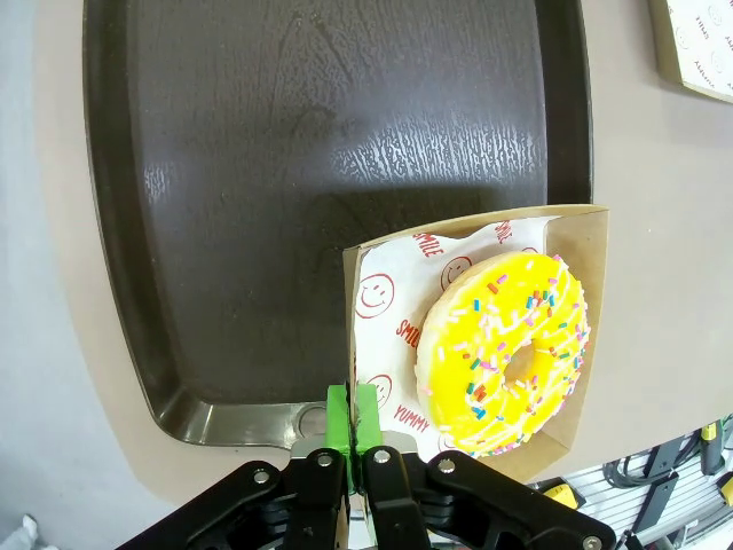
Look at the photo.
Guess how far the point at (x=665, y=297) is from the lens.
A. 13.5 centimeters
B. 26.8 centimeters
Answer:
B.
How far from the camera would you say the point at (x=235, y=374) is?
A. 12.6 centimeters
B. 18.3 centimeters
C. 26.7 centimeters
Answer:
C.
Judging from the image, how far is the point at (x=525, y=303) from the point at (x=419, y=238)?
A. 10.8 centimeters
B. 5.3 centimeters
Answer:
B.
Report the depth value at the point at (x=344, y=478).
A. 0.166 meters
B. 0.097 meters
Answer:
B.
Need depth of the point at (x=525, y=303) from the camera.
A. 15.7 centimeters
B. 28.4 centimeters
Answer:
A.
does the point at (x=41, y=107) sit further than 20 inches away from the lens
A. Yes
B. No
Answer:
B.
